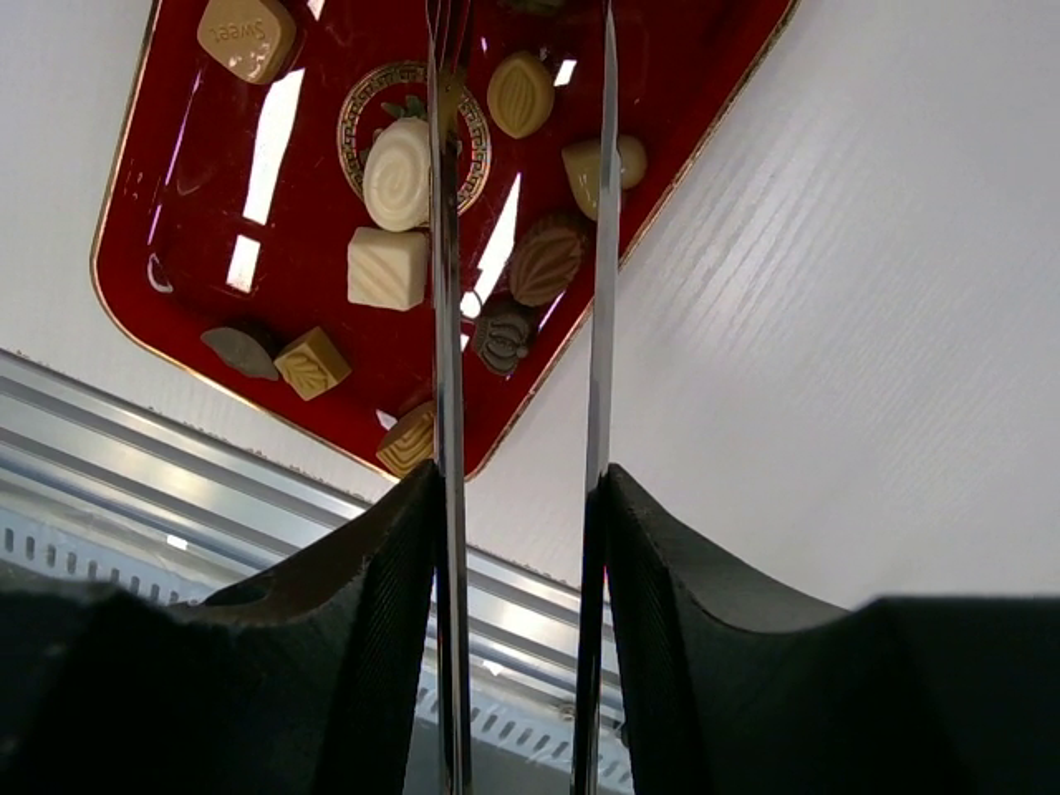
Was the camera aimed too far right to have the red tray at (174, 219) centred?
yes
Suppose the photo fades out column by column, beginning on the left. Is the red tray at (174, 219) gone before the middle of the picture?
yes
